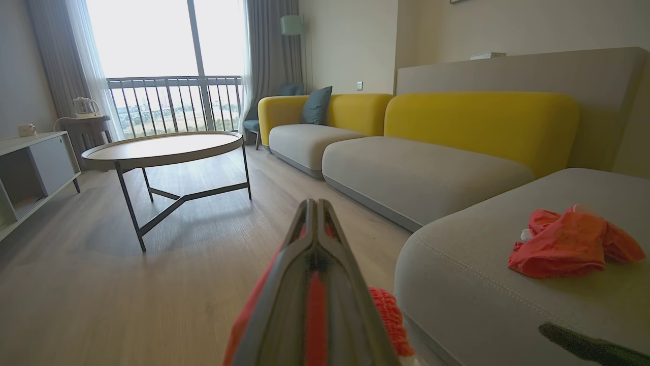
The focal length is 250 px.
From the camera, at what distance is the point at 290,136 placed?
2241 mm

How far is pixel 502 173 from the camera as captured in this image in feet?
3.308

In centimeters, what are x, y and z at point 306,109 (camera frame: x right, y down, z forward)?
(-18.2, -73.5, 277.4)

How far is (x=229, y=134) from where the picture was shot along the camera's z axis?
4.993 feet

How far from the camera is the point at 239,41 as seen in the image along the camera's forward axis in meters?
3.236

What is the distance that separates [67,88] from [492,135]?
11.447ft

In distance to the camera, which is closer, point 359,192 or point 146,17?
point 359,192

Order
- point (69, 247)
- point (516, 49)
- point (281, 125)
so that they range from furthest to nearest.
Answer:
point (281, 125)
point (516, 49)
point (69, 247)

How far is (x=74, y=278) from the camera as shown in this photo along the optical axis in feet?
3.273

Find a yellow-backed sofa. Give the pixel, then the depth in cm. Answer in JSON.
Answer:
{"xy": [431, 167], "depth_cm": 109.6}

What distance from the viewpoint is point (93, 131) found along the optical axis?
2.294 meters

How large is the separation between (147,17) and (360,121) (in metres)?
2.682

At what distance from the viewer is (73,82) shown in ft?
7.443

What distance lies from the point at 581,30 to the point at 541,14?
9.84 inches

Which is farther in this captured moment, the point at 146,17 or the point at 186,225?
the point at 146,17

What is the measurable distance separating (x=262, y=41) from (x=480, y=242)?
11.403ft

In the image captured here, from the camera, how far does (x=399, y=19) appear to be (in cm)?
207.0

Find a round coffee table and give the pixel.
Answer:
[162, 148]

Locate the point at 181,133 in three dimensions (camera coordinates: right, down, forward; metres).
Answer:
(-0.909, -0.267, 1.592)
